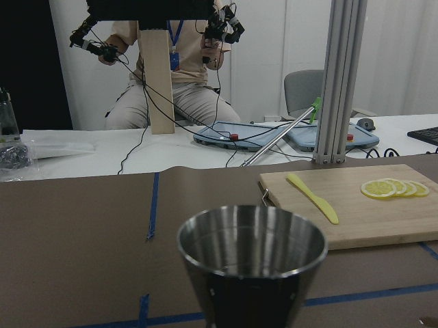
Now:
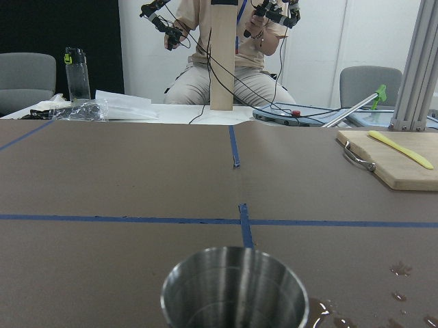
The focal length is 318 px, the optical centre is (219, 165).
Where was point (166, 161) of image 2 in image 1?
[77, 237]
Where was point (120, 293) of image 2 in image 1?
out of view
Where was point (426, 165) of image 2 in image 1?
[333, 219]
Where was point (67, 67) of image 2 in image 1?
out of view
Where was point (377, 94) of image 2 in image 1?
[313, 107]
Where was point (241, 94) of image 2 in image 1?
[187, 110]
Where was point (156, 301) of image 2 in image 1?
out of view
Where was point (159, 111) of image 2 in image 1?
[98, 141]
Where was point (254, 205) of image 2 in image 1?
[157, 295]
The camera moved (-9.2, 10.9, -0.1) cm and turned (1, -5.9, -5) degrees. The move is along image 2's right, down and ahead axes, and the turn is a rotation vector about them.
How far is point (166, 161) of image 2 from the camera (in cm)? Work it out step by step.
Match in image 1: (77, 237)
Lens distortion: small
With the camera's turn undone = (77, 237) rotated by (-1, 5.9, 5) degrees = (109, 229)
Parallax in y = 229 - 161 = 68 px
Pixels from centre = 229 - 165 = 64 px
Depth = (focal length × move down - pixels from centre × move ahead) / parallax = (318 × 10.9 - 64 × (-0.1)) / 68 = (3466.2 - (-6.4)) / 68 = 3472.6 / 68 = 51.1 cm
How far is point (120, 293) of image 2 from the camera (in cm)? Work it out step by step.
Match in image 1: out of view, so can't triangulate
Estimated depth ≈ 25.4 cm
